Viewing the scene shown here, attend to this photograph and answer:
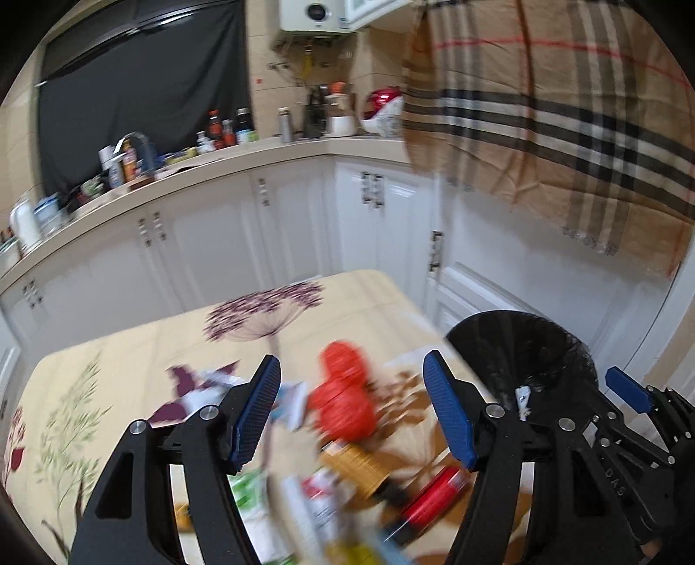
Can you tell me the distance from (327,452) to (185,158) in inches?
61.56

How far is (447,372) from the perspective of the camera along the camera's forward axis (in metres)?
0.10

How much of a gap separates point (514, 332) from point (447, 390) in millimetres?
419

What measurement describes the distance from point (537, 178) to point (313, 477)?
0.49m

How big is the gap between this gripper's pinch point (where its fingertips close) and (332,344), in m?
0.10

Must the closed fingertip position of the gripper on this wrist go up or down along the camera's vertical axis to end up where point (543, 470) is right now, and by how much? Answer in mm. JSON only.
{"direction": "down", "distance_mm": 22}

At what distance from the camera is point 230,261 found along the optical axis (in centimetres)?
103.7

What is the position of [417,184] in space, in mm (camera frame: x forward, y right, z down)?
(666, 179, -293)

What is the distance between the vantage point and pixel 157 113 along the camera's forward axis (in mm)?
936

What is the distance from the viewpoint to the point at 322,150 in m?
0.97

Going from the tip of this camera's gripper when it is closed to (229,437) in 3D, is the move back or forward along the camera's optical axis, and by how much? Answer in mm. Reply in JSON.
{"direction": "back", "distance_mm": 64}

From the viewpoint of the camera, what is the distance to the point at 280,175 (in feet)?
3.15

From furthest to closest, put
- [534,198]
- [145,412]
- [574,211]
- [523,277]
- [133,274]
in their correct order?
[133,274] → [523,277] → [534,198] → [574,211] → [145,412]

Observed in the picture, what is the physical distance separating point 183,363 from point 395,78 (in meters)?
1.53

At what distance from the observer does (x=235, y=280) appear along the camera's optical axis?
109.1cm

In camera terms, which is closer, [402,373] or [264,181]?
[402,373]

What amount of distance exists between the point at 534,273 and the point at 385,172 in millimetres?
528

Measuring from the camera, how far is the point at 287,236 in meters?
1.11

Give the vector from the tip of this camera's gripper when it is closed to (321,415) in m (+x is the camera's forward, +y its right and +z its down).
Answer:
(0.057, -0.022, 0.059)

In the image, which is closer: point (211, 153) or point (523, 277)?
point (523, 277)

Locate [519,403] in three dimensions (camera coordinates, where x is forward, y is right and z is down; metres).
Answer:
(0.371, 0.297, 0.196)

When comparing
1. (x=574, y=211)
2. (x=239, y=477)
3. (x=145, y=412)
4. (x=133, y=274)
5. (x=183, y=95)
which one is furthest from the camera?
(x=183, y=95)

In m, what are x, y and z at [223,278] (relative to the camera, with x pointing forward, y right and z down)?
(1.054, -0.551, -0.058)

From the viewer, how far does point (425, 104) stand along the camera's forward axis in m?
0.45

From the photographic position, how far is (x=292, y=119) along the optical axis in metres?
1.28

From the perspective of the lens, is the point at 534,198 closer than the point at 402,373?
No

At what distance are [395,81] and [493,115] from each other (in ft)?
3.60
